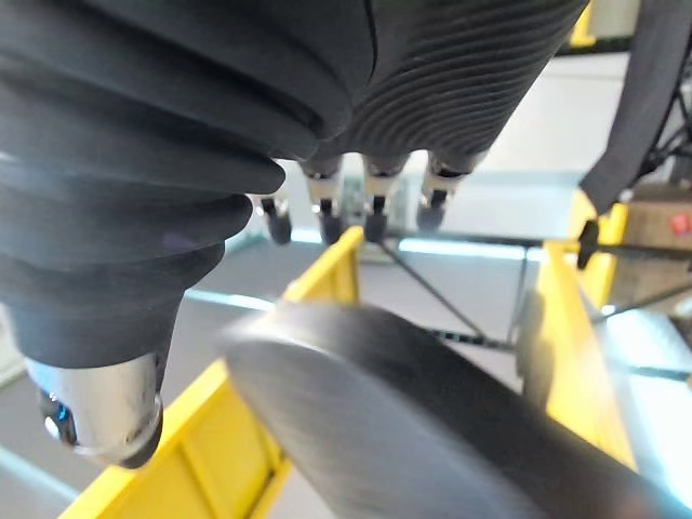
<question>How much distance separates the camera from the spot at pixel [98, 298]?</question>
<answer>approx. 6.0 centimeters</answer>
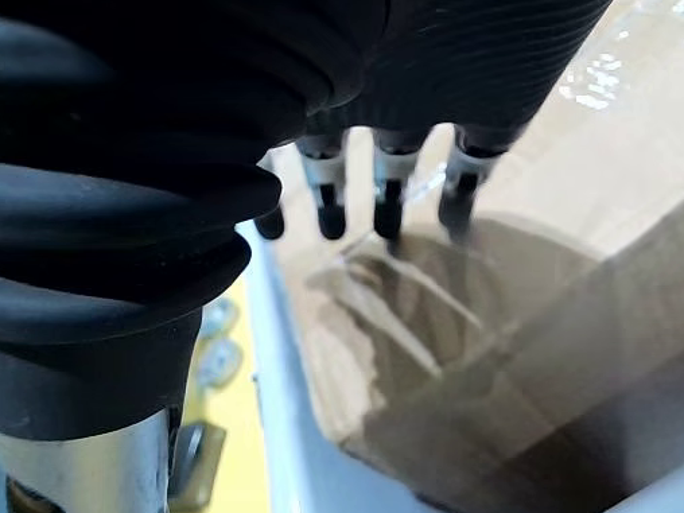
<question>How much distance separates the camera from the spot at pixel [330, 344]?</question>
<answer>approx. 16.1 centimeters</answer>
